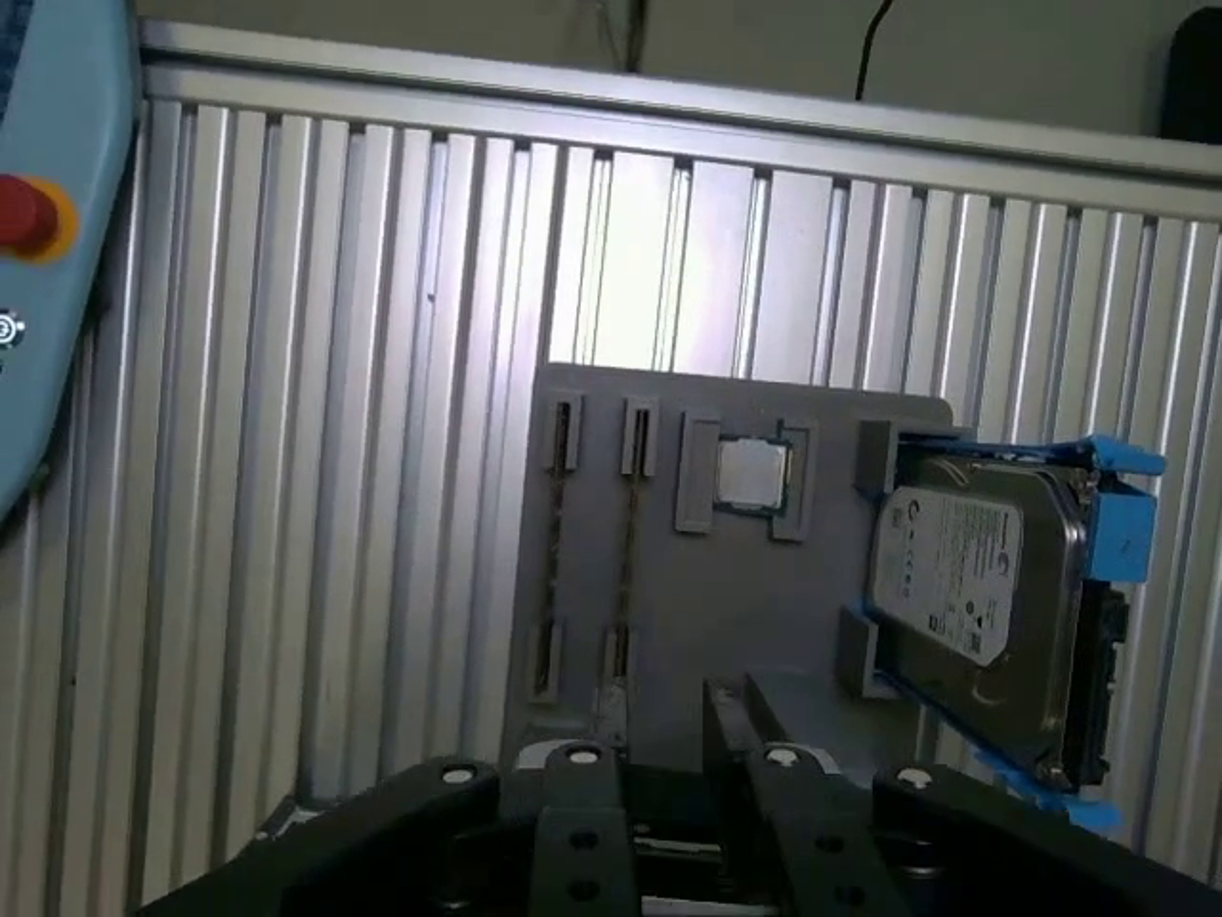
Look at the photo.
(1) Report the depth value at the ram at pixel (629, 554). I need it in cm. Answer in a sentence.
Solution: The distance from the camera to the ram at pixel (629, 554) comes out to 36.3 centimetres.
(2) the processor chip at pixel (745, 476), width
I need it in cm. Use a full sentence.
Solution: The breadth of the processor chip at pixel (745, 476) is about 3.1 centimetres.
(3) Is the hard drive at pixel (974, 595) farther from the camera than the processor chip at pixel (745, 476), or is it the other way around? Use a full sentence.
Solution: Of the hard drive at pixel (974, 595) and the processor chip at pixel (745, 476), the one with the larger depth is the processor chip.
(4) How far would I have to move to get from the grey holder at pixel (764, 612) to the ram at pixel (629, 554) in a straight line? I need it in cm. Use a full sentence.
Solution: Measured in 3D, the distance from the grey holder at pixel (764, 612) to the ram at pixel (629, 554) is 7.3 centimetres.
